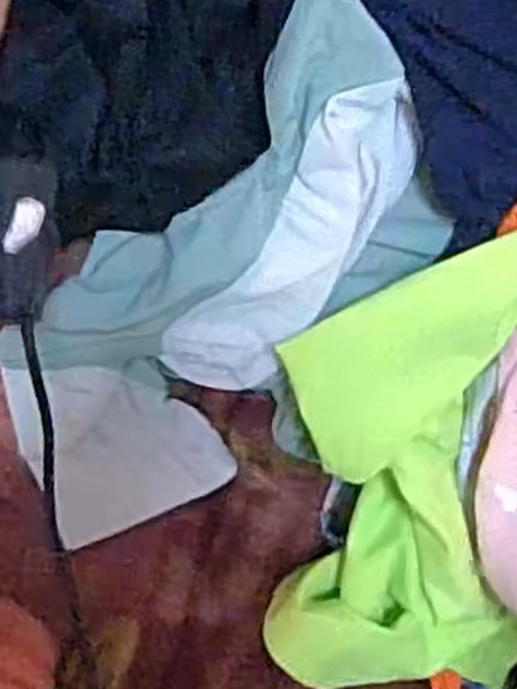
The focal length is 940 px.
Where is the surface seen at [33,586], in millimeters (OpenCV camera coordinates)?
(-148, 154, 638)

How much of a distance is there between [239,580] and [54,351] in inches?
7.55

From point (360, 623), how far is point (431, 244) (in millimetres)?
201

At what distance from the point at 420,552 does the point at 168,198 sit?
0.24 metres

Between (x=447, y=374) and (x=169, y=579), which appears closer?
(x=447, y=374)

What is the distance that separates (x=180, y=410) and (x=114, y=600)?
14.3 centimetres

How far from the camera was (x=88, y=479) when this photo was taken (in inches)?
23.88

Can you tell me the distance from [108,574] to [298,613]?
154 millimetres

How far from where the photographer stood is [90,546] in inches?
24.69

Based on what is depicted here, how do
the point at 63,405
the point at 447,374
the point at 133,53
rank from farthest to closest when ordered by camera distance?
the point at 63,405 > the point at 447,374 > the point at 133,53

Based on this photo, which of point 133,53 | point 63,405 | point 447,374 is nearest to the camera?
point 133,53

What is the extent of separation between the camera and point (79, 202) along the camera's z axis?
0.46m

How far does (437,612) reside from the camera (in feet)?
1.78

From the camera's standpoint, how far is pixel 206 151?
0.45 metres

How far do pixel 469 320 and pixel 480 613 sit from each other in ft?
0.55

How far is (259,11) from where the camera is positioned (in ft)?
1.43

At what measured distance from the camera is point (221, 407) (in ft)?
1.90

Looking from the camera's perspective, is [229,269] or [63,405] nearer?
[229,269]

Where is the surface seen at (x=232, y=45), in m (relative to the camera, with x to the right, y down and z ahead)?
(-0.013, -0.146, 0.440)

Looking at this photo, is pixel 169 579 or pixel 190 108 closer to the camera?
pixel 190 108

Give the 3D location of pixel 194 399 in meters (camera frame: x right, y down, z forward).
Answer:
(-0.040, 0.031, 0.584)

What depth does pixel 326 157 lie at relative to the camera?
1.474ft

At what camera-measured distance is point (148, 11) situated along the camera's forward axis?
43.2 cm
